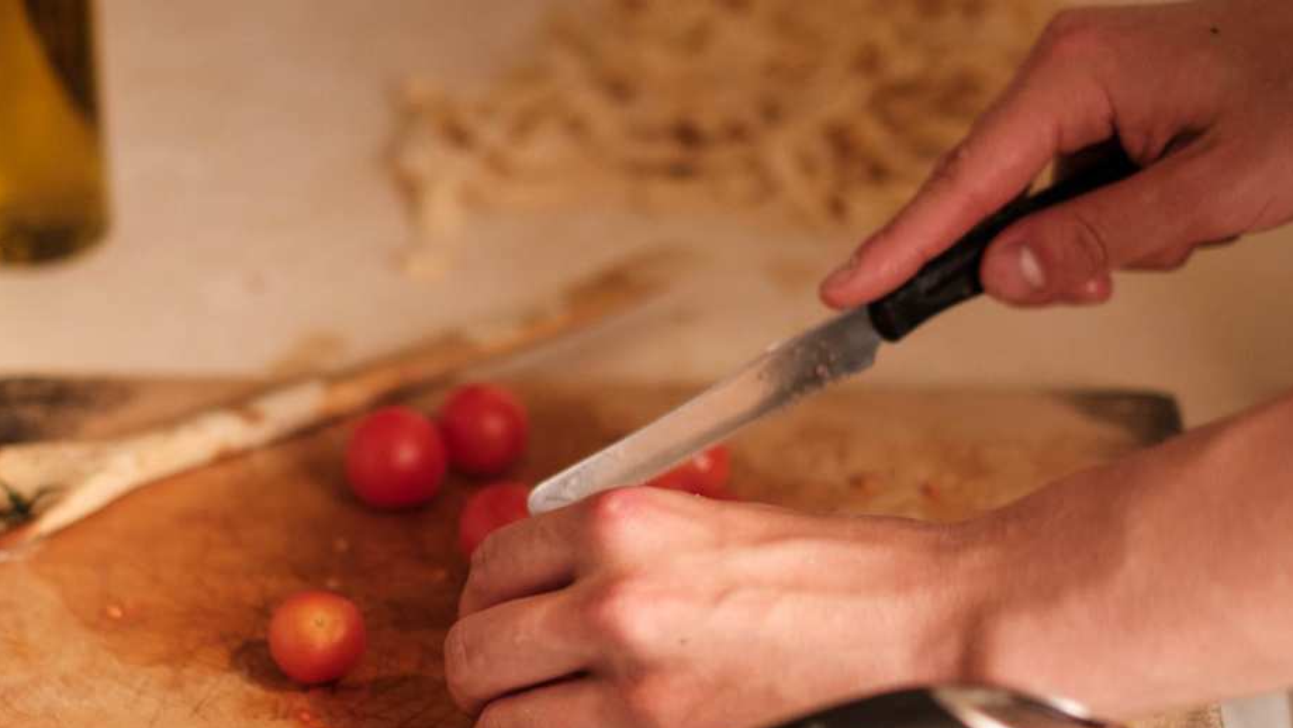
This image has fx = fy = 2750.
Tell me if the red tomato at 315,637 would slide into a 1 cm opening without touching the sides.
no
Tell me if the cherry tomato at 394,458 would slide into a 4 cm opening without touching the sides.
yes
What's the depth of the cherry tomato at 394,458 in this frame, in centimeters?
about 78.7 cm
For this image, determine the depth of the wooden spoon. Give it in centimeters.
about 78.8 cm
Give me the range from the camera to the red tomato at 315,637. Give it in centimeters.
about 71.4 cm
